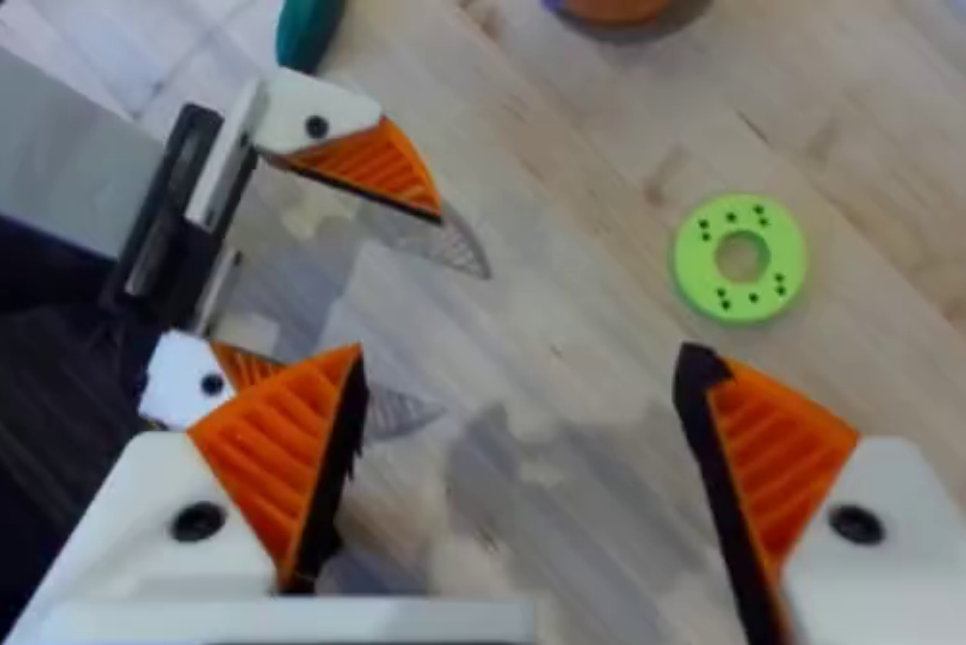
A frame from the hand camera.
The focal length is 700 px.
The span of the green disc seen at (x=736, y=220) from edge to edge is 0.088 metres.
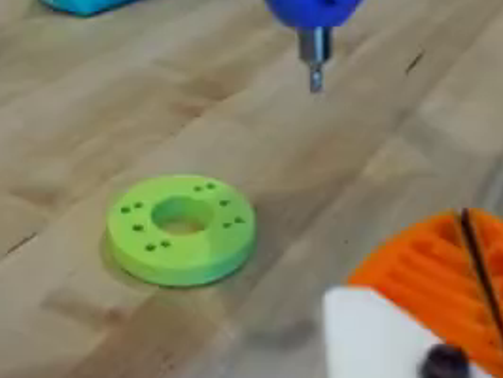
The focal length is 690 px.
The span of the lime-green disc from edge to edge is 0.085 metres.
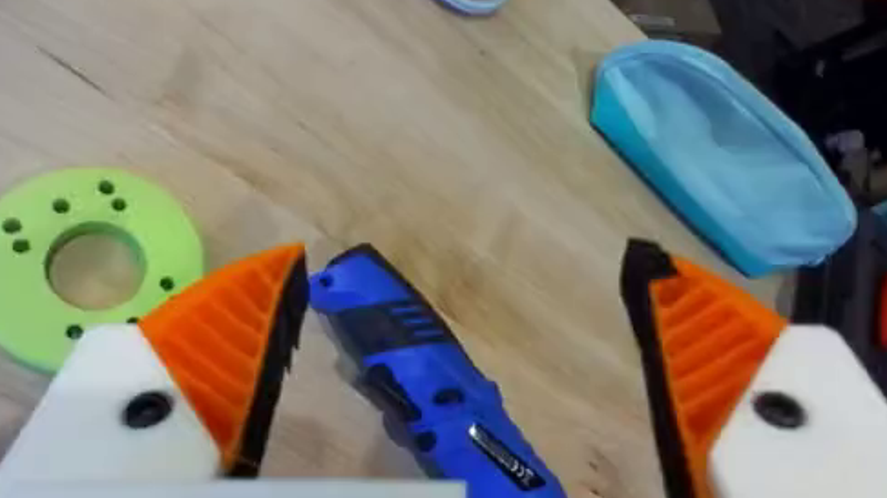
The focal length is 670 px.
The span of the blue pouch from edge to edge is 0.098 metres.
